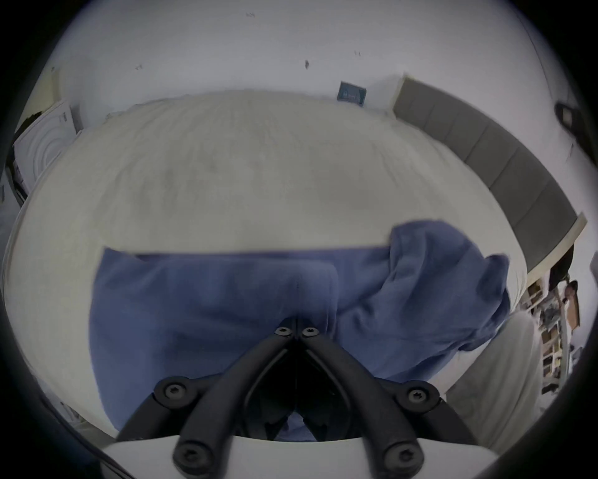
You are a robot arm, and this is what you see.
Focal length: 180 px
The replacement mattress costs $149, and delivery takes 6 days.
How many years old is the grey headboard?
Can't tell from the photo
Need depth of the spot at pixel (420, 291) from the camera.
14.9 centimetres
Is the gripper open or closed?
The gripper looks closed, with its tips nearly together.
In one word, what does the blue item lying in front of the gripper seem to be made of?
Fabric
Checking: how far is the spot at pixel (230, 178) from my camera right now?
20.0 centimetres
Calculate the distance from the spot at pixel (244, 237) to the spot at pixel (420, 291).
18.3 centimetres
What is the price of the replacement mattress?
The replacement mattress costs $149.
